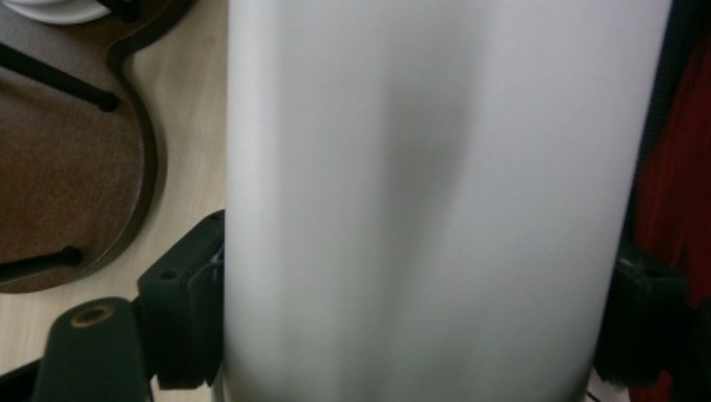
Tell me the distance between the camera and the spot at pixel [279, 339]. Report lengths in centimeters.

The spot at pixel [279, 339] sits 6.1cm from the camera.

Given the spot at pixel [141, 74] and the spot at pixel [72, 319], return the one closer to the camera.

When the spot at pixel [141, 74] and the spot at pixel [72, 319] are compared by distance to the camera, the closer is the spot at pixel [72, 319].

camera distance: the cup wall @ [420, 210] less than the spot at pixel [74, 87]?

yes

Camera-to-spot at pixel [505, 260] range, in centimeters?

Along the camera's viewing axis, the spot at pixel [505, 260] is 5.6cm out.

